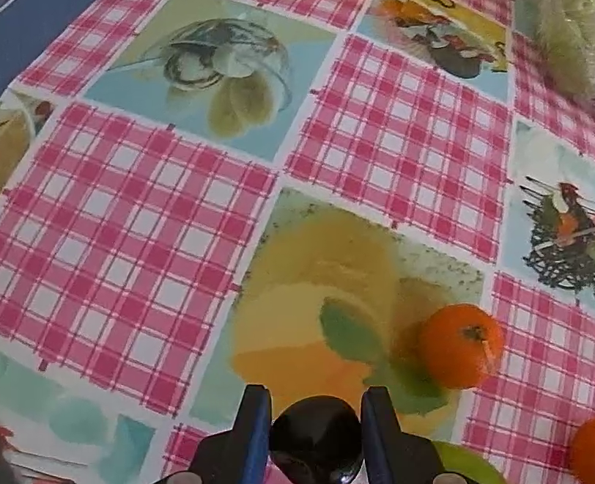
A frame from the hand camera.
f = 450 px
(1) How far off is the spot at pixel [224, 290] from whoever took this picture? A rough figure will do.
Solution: about 19 centimetres
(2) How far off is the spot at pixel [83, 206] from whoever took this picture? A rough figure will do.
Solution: about 19 centimetres
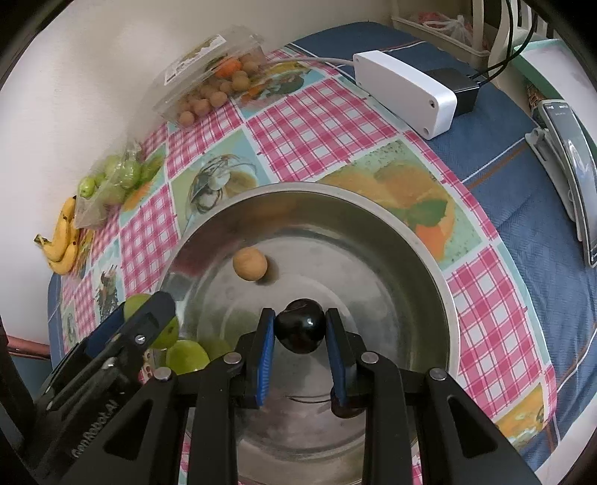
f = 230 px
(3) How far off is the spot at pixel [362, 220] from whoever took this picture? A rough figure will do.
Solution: about 14 centimetres
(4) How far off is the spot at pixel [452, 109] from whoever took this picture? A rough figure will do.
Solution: about 13 centimetres
